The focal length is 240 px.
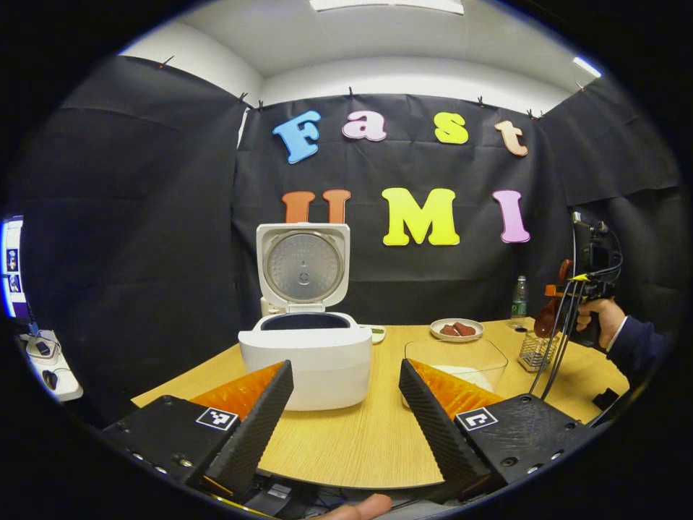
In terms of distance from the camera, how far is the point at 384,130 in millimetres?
933

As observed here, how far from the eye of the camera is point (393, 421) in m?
0.291

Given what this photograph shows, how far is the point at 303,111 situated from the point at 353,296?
3.624 ft

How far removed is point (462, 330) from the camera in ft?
2.176

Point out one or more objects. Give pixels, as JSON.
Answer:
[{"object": "wooden table", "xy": [369, 440]}]

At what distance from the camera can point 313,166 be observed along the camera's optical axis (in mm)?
978

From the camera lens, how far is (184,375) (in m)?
0.376

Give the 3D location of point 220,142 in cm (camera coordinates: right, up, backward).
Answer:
(-62.2, 65.8, -86.9)

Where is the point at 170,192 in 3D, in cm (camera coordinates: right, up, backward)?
(-71.6, 31.3, -69.8)

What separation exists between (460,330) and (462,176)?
29.44 inches

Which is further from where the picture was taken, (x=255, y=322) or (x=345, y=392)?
(x=255, y=322)

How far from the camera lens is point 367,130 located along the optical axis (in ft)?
3.102

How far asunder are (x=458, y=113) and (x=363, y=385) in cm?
136.0

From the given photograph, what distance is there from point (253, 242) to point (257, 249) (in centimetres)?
50.8

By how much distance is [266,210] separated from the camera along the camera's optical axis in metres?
0.986

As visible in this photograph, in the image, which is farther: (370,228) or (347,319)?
(370,228)

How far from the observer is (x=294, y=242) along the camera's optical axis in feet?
1.730

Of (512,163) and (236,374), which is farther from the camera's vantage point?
(512,163)
